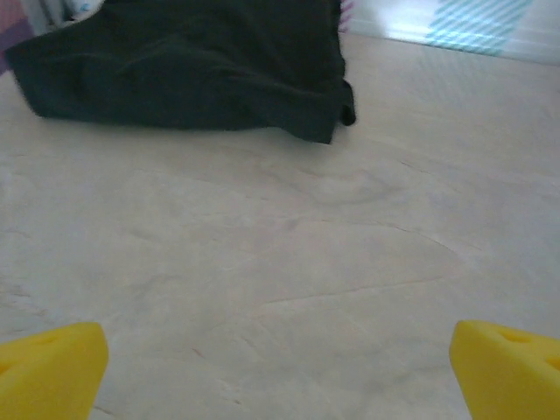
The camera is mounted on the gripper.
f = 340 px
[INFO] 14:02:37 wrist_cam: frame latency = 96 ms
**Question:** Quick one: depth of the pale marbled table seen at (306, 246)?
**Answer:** about 19.8 cm

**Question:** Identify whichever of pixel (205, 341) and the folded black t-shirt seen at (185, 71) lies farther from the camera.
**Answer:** the folded black t-shirt seen at (185, 71)

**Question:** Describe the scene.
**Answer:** A dark piece of fabric lies on a pale, marbled surface near the top of the view. Yellow gripper fingers show at the lower left and lower right corners. Behind the fabric, some light material with coloured stripes is partly visible.

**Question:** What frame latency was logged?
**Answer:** The logged frame latency was 96 ms.

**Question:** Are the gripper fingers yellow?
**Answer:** Yes, the gripper fingers are yellow.

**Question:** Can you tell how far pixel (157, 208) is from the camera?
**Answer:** about 20.7 cm

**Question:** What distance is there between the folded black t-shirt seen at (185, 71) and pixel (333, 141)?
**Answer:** about 11.7 cm

